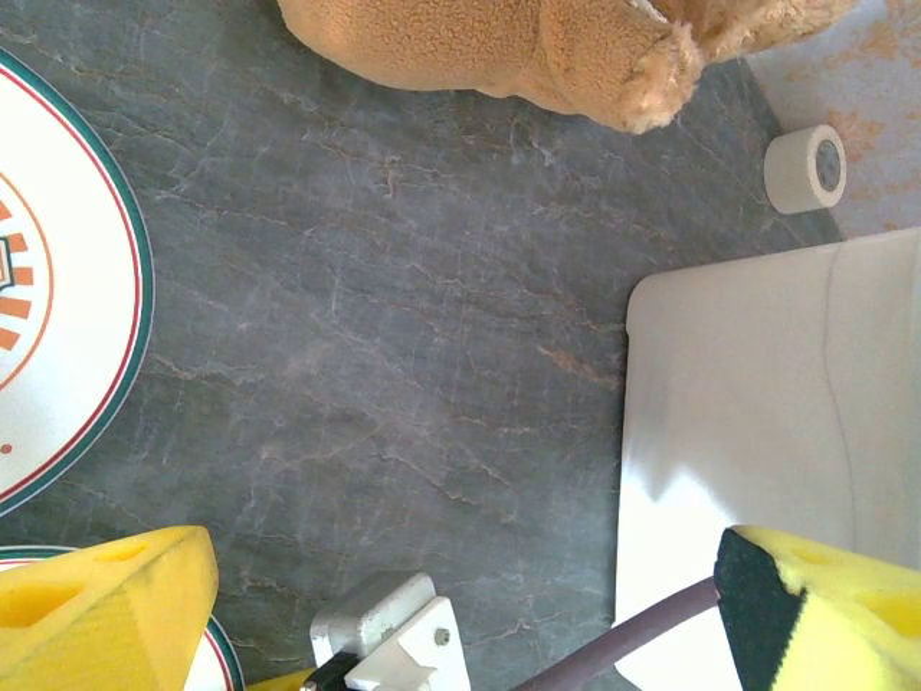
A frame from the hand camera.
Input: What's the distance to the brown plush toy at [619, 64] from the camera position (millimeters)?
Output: Estimated at 215 millimeters.
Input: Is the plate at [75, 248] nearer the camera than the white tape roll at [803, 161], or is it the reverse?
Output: That's the plate.
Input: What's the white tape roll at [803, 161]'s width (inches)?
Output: It's about 2.8 inches across.
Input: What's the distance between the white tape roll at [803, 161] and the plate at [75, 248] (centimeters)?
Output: Close to 49.7 centimeters.
